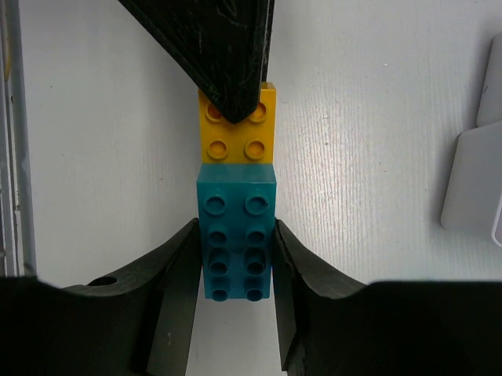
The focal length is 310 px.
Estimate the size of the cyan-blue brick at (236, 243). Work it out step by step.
Actual span ≈ 6.4 cm
Edges: (236, 164), (236, 298)
Span in the image = 298 - 164 = 134 px
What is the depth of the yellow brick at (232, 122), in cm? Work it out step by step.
Actual span ≈ 3.1 cm
Edges: (200, 122), (274, 122)
Span in the image = 274 - 200 = 74 px
Depth = focal length · actual span / span in the image = 310 · 3.1 / 74 = 13.0 cm
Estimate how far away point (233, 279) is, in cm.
14.1
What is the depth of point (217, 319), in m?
0.291
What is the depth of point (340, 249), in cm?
28.3
